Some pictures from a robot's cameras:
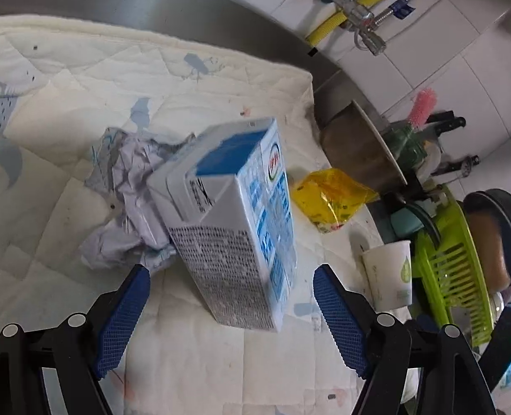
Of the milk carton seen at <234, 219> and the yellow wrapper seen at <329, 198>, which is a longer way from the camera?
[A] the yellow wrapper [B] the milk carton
A

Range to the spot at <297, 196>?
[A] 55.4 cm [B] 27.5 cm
B

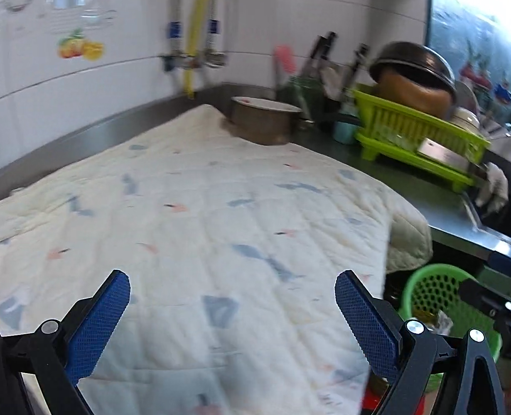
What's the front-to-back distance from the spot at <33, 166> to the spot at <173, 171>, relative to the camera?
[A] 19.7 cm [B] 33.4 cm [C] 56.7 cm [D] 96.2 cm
A

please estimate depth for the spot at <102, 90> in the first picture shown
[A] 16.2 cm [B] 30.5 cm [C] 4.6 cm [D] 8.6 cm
A

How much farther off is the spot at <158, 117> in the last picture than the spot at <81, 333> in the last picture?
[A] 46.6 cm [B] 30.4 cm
A

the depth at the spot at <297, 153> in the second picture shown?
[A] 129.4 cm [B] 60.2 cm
B

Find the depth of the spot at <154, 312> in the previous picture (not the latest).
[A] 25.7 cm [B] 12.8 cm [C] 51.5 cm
B

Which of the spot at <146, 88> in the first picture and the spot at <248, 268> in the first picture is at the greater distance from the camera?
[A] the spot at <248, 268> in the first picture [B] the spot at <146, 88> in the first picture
B

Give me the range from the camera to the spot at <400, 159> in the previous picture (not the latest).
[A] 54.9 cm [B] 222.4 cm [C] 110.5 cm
A

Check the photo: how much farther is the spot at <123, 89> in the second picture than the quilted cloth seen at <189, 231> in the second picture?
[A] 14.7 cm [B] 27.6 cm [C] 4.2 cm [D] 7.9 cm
D

